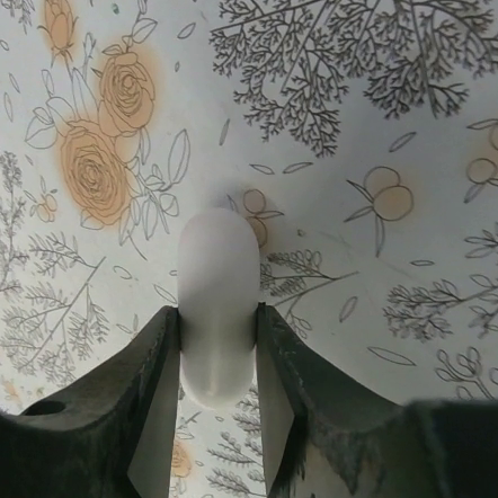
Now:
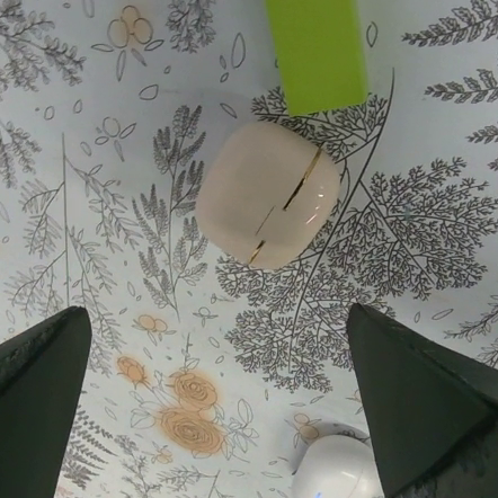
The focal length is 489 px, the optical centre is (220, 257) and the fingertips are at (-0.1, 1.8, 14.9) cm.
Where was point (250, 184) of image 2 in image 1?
out of view
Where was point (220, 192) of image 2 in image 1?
out of view
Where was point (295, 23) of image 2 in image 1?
out of view
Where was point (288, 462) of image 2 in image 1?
[198, 281]
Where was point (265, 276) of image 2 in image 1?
out of view
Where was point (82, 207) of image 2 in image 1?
out of view
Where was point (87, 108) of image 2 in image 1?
out of view
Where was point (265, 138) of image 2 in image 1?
out of view
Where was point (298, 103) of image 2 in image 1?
out of view
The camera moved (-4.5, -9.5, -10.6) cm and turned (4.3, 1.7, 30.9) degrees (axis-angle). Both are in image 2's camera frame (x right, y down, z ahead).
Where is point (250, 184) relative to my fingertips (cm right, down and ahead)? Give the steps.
In image 1: out of view, so can't triangulate
Estimated depth ≈ 16.9 cm
Right of the camera = (x - centre x) × depth / focal length = (250 - 220) × 16.9 / 489 = 1.0 cm
Down from the camera = (y - centre y) × depth / focal length = (184 - 257) × 16.9 / 489 = -2.5 cm
From the fingertips = (right, down, depth) - fingertips = (1.0, -2.5, 16.9) - (-0.1, 1.8, 14.9) = (1.1, -4.3, 2.0) cm
Between the fingers? no
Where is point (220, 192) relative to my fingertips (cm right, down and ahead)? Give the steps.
In image 1: out of view, so can't triangulate
Estimated depth ≈ 17.5 cm
Right of the camera = (x - centre x) × depth / focal length = (220 - 220) × 17.5 / 489 = 0.0 cm
Down from the camera = (y - centre y) × depth / focal length = (192 - 257) × 17.5 / 489 = -2.3 cm
From the fingertips = (right, down, depth) - fingertips = (0.0, -2.3, 17.5) - (-0.1, 1.8, 14.9) = (0.1, -4.1, 2.6) cm
Between the fingers? no
